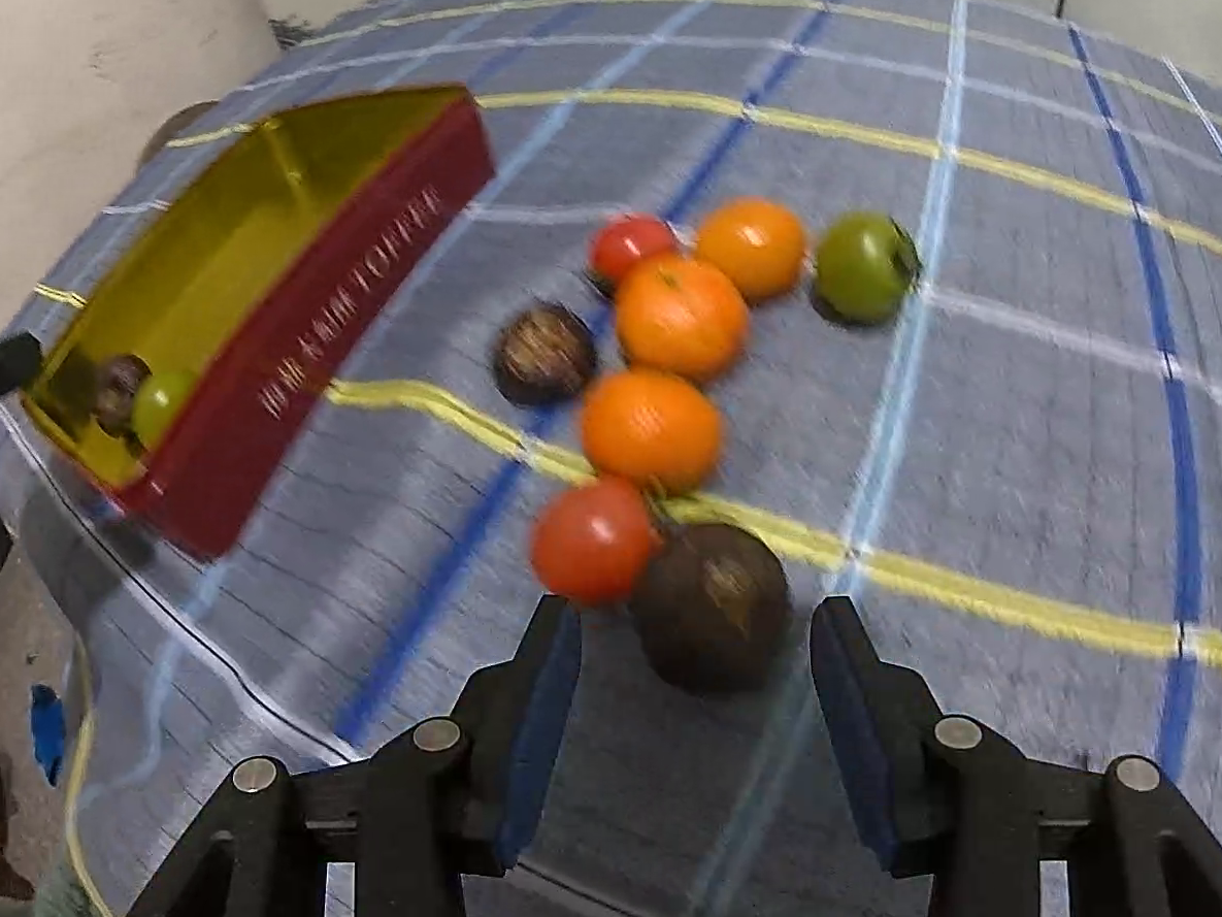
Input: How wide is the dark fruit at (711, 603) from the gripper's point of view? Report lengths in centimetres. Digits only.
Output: 3.5
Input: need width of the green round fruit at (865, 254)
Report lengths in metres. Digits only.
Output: 0.032
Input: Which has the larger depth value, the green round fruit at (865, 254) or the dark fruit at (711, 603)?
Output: green round fruit
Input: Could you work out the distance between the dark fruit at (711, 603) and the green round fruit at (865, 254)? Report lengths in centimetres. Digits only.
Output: 11.9
